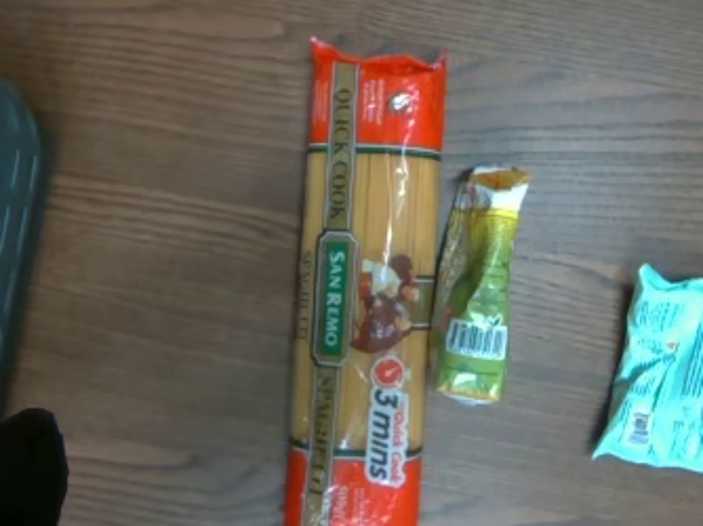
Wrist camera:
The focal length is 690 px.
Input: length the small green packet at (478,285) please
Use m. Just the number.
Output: 0.138
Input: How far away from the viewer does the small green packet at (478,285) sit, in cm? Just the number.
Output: 38.8
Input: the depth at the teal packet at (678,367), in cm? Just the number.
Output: 42.1
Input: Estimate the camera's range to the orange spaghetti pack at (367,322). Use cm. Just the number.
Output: 40.2
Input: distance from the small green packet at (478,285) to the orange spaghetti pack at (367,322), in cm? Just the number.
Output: 7.0
